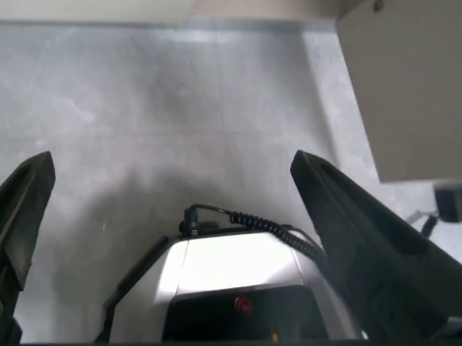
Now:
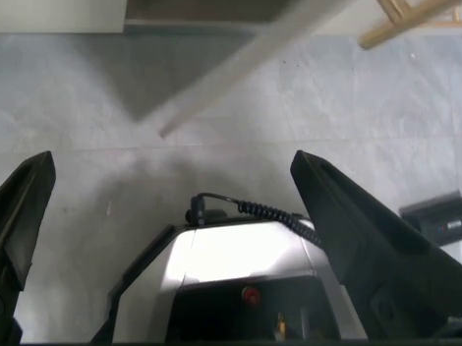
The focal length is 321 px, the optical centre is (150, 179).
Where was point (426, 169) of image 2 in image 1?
hidden
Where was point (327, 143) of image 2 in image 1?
[357, 133]
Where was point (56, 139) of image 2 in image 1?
[113, 124]
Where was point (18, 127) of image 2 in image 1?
[78, 112]
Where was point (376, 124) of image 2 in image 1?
hidden
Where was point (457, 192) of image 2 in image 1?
out of view
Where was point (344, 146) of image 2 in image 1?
hidden
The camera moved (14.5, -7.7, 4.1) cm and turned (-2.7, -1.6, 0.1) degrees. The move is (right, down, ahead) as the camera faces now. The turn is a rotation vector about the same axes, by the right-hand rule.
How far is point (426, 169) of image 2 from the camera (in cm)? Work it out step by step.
In image 1: hidden, so can't triangulate
Depth by eye ≈ 86.1 cm
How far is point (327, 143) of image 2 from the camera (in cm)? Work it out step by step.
In image 1: (357, 133)
Lens distortion: small
Without the rotation = (357, 133) rotated by (2.7, 1.6, -0.1) degrees = (372, 116)
Disparity in x = 372 - 327 = 45 px
Pixels from centre = 372 - 150 = 222 px
Depth = (focal length · move right - pixels from centre · move ahead) / disparity = (321 · 14.5 - 222 · 4.1) / 45 = (4654.5 - 910.2) / 45 = 3744.3 / 45 = 83.2 cm
